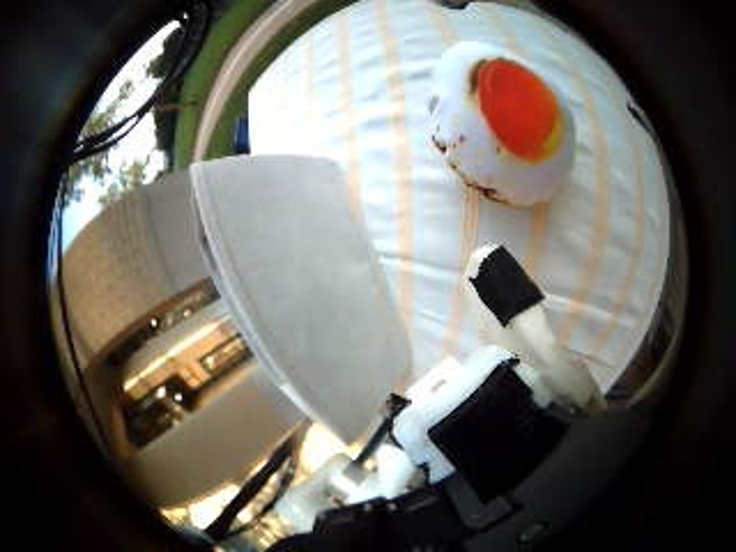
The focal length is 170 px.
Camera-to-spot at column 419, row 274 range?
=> Roughly 19.4 centimetres.
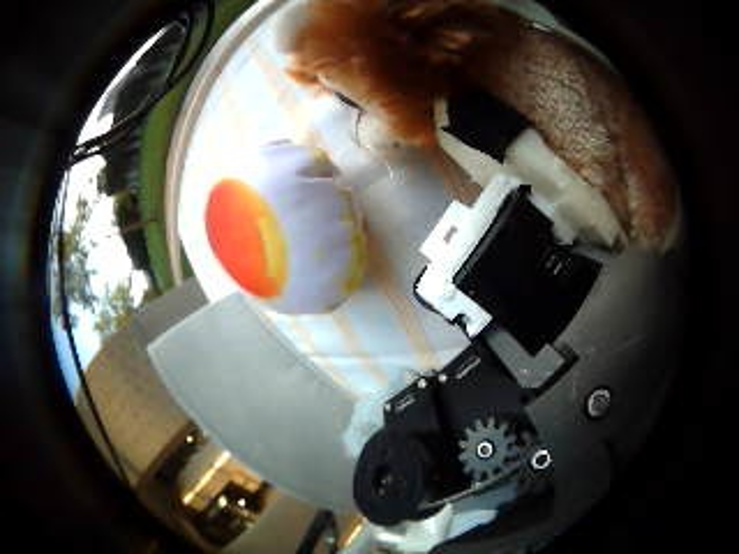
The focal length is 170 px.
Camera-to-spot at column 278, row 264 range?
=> Roughly 6.9 centimetres.
